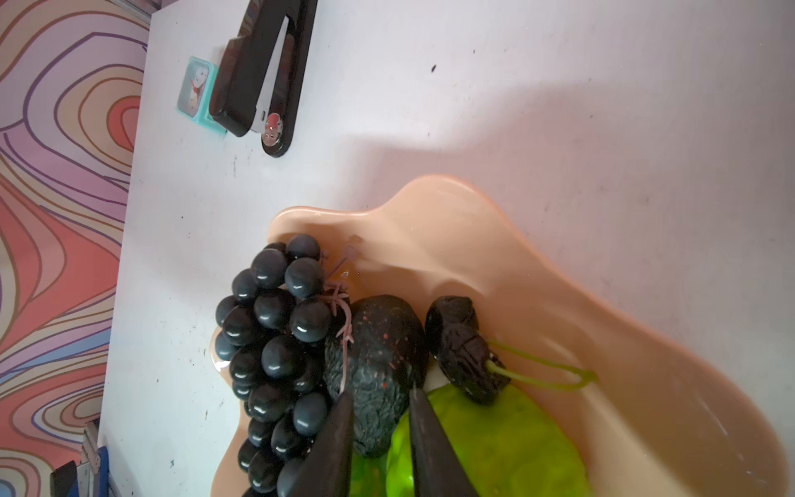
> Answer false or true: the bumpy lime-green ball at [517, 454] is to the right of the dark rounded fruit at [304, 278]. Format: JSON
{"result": "true"}
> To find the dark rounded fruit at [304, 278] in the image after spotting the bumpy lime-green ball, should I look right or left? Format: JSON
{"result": "left"}
